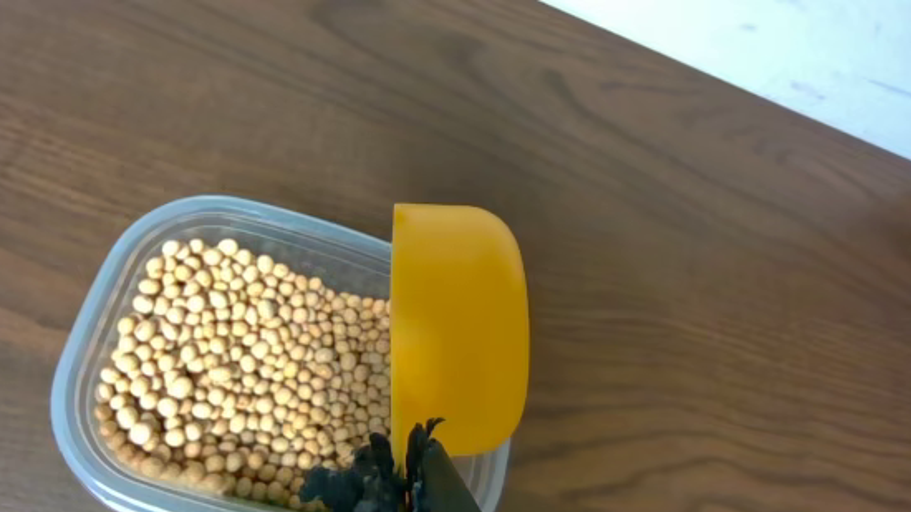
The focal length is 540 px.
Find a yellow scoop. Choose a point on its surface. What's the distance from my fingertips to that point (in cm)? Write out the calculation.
Where the fingertips would meet: at (382, 492), depth ≈ 9.5 cm
Yellow scoop: at (457, 292), depth ≈ 10.9 cm
Forward = object depth − fingertip depth = 10.9 − 9.5 = 1.4 cm
Right of the fingertips ≈ 1.5 cm
Down from the fingertips ≈ -3.5 cm
Distance = √(forward² + right² + down²) = √(1.4² + 1.5² + (-3.5)²) = 4.1 cm
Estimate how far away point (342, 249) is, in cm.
22.2
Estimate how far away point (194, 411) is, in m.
0.20
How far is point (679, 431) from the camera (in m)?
0.32
